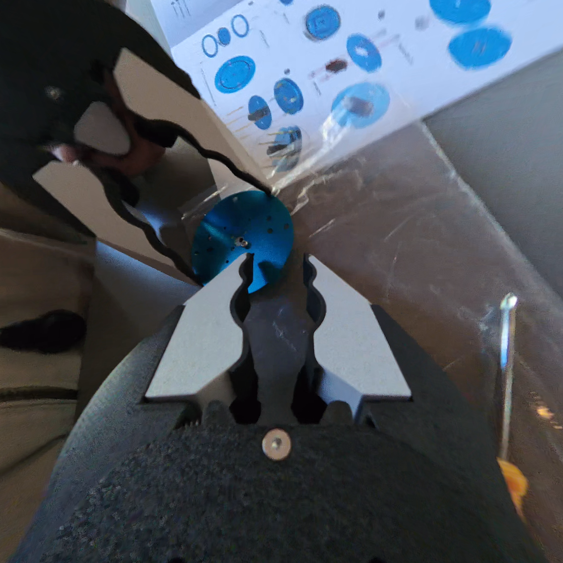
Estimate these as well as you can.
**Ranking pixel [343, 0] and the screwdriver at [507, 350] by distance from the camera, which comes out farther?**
pixel [343, 0]

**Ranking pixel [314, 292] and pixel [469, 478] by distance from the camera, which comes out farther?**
pixel [314, 292]

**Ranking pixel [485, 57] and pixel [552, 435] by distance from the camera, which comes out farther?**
pixel [485, 57]

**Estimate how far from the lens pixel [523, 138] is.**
0.14 meters

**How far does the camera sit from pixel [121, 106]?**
0.15 meters

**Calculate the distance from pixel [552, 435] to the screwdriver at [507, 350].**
0.04 meters

